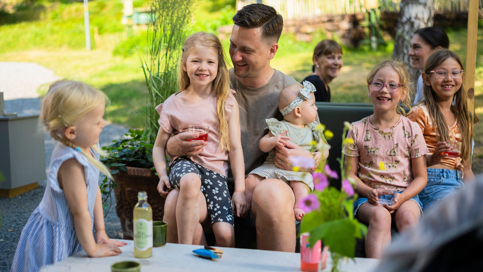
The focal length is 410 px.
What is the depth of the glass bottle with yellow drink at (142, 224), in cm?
155.6
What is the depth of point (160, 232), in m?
1.688
